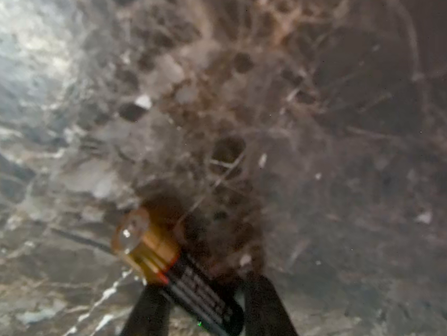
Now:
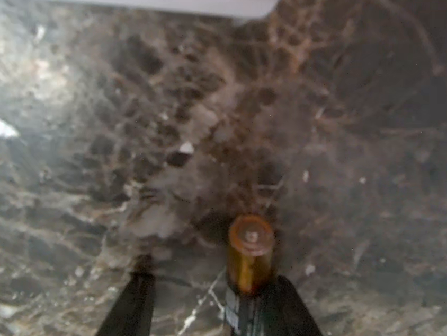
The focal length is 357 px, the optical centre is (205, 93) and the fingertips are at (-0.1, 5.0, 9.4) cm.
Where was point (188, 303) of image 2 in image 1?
[111, 273]
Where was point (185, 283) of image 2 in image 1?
[111, 251]
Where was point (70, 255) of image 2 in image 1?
out of view
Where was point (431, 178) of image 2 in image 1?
[384, 188]
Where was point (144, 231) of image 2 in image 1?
[77, 186]
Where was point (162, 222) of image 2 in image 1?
[100, 179]
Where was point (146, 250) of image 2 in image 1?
[76, 207]
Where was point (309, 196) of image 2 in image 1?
[261, 182]
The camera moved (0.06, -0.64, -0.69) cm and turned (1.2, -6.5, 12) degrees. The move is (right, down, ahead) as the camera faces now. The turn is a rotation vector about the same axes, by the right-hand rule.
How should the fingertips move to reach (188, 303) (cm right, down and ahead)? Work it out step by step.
Same point in image 1: (111, 273)
Lens distortion: small, but non-square pixels can throw off triangulation
Estimated depth ≈ 9.9 cm
Right of the camera ≈ -0.5 cm
Down from the camera ≈ 5.4 cm
Offset = (right, down, depth) − fingertips = (-0.5, 5.4, 9.9) − (-0.1, 5.0, 9.4) = (-0.4, 0.4, 0.5) cm
Between the fingers? yes
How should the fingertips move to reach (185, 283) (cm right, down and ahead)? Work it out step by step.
Same point in image 1: (111, 251)
Lens distortion: small, but non-square pixels can throw off triangulation
Estimated depth ≈ 9.5 cm
Right of the camera ≈ -0.5 cm
Down from the camera ≈ 4.7 cm
Offset = (right, down, depth) − fingertips = (-0.5, 4.7, 9.5) − (-0.1, 5.0, 9.4) = (-0.4, -0.3, 0.1) cm
Between the fingers? yes
